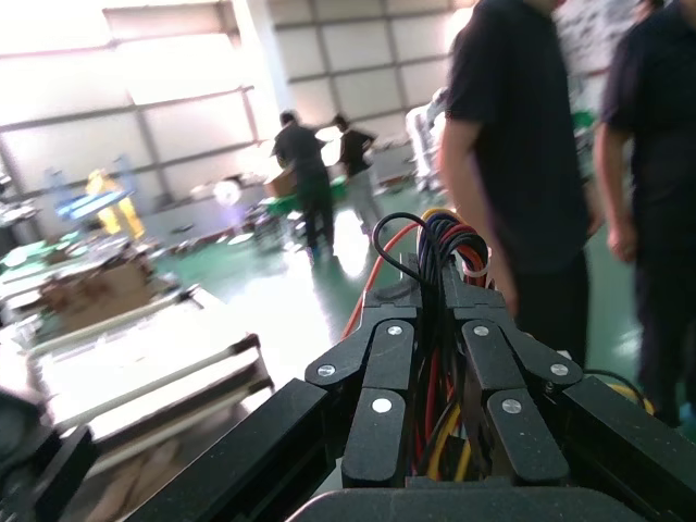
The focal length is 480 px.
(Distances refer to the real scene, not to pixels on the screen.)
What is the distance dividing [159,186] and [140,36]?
1629mm

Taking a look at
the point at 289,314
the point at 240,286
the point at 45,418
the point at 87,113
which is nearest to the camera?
the point at 45,418

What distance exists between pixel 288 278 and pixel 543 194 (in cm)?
358.5

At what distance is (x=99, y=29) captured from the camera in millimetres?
5246

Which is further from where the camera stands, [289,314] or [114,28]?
[114,28]

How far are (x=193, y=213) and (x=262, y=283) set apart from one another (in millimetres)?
2143

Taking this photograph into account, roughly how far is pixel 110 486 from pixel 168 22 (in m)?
5.384

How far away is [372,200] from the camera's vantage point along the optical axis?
5514 mm

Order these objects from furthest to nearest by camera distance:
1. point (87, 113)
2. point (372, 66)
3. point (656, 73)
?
point (372, 66) → point (87, 113) → point (656, 73)

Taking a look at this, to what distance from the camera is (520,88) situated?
938mm

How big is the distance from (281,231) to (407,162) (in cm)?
222.3

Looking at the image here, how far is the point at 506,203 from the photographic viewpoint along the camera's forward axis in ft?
3.375

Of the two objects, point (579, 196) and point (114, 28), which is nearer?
point (579, 196)

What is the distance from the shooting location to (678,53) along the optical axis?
109.6 cm

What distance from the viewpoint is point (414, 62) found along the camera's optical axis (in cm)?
672.5

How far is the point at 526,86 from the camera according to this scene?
93.5 cm

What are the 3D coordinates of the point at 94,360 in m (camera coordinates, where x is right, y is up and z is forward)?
(-0.639, -0.253, 1.261)

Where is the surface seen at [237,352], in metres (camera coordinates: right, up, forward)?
(-0.257, -0.217, 1.145)

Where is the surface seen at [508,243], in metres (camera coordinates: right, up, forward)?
(0.370, 0.042, 1.064)

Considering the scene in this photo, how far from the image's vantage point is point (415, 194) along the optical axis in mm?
6952

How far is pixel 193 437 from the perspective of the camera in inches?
62.75

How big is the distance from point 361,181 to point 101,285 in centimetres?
387.4

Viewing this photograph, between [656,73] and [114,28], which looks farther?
[114,28]
